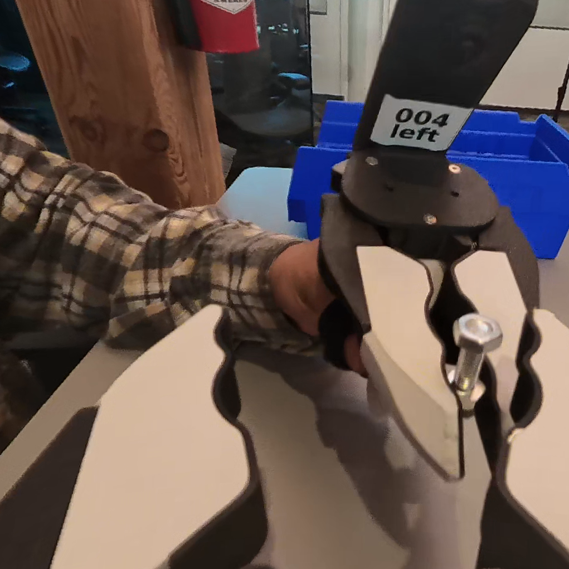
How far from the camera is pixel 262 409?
0.292 meters

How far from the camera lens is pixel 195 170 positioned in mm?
816

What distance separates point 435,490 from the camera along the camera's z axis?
0.225 m

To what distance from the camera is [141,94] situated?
0.721 metres

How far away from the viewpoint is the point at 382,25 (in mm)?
4204

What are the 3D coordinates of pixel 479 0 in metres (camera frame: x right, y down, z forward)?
(0.064, -0.089, 0.146)

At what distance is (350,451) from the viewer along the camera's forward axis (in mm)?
255

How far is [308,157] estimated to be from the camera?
430 mm

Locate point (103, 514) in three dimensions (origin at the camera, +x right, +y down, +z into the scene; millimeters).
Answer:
(-26, 35, 70)

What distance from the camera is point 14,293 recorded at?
39.6cm

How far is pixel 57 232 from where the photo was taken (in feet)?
1.293
